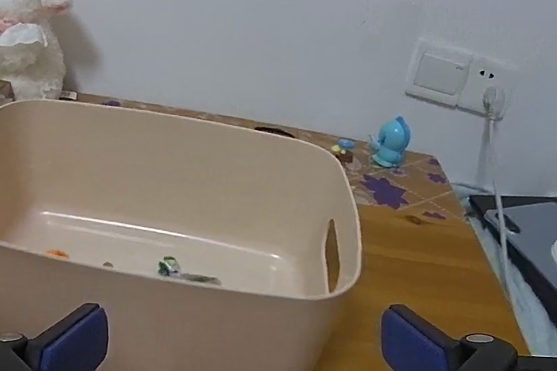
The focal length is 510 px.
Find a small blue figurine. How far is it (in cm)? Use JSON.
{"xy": [387, 149], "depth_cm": 67.5}
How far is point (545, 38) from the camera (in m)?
0.658
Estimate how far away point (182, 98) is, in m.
0.739
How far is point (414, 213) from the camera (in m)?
0.589
